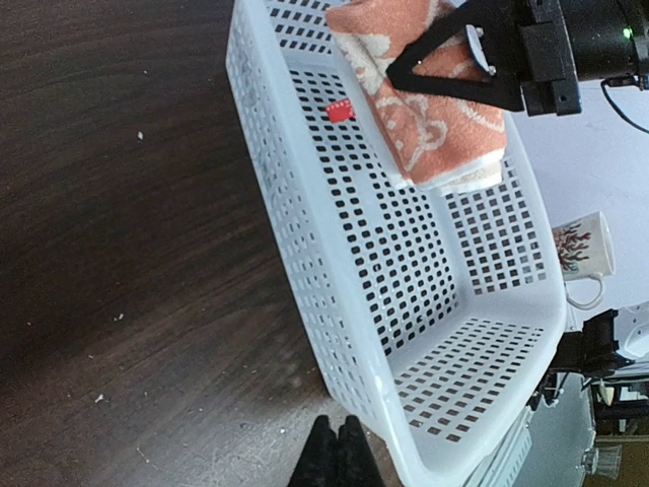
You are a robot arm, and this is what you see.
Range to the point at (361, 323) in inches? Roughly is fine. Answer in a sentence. As far as I can tell, the point at (361, 323) is 5 in from the camera.
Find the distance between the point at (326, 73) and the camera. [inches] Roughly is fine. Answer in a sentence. The point at (326, 73) appears at a camera distance of 11 in.
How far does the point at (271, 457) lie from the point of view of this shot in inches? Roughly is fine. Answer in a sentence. The camera sees the point at (271, 457) at a depth of 8 in.
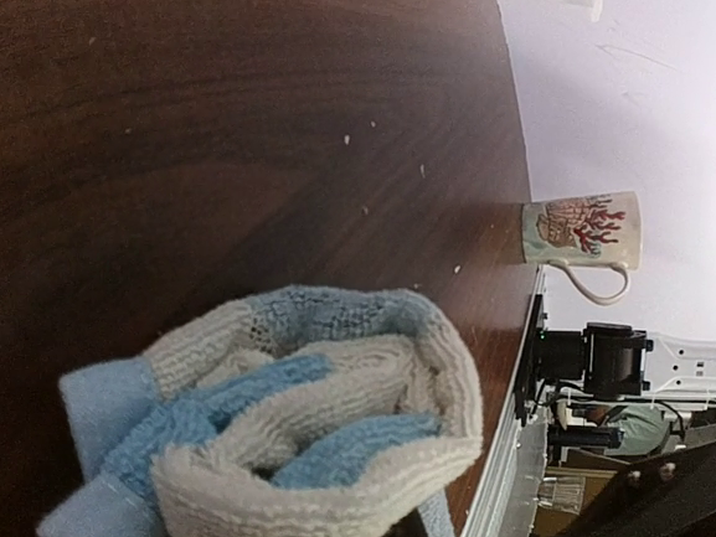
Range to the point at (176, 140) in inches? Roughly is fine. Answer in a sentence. As far as I can tell, the point at (176, 140) is 3 in from the camera.
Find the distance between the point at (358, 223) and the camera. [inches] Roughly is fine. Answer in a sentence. The point at (358, 223) appears at a camera distance of 6 in.
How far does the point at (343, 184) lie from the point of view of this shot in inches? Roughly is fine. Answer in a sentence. The camera sees the point at (343, 184) at a depth of 5 in.
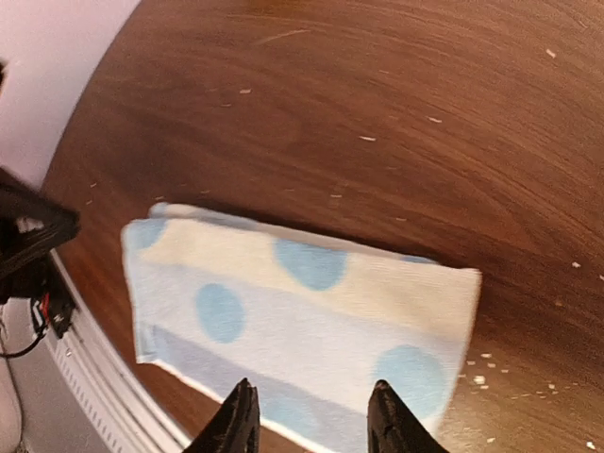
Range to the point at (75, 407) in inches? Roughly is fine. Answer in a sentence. As far as I can tell, the point at (75, 407) is 12 in from the camera.
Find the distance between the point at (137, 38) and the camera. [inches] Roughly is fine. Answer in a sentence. The point at (137, 38) appears at a camera distance of 14 in.
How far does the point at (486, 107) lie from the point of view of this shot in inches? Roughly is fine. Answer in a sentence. The camera sees the point at (486, 107) at a depth of 7 in.
